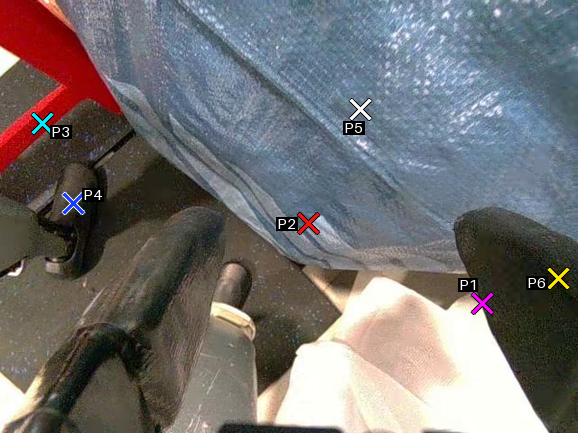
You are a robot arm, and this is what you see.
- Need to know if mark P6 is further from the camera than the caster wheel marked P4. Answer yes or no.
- no
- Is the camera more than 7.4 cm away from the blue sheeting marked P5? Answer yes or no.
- yes
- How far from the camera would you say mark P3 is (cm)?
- 48.7 cm
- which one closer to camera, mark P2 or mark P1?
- mark P1
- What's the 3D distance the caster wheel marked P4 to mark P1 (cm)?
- 62.4 cm
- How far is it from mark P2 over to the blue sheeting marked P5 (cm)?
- 12.5 cm
